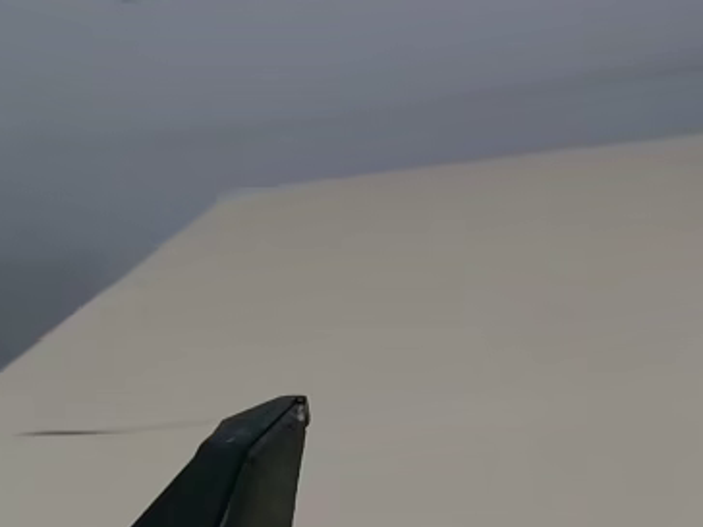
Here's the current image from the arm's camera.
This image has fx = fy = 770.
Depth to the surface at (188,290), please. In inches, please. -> 27.8 inches
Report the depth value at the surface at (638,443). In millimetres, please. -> 337 millimetres
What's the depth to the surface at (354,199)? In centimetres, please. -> 93.5 centimetres
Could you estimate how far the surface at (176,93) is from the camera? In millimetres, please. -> 1345 millimetres
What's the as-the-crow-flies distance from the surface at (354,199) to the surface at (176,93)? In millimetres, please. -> 541 millimetres
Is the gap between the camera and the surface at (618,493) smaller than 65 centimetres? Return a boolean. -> true
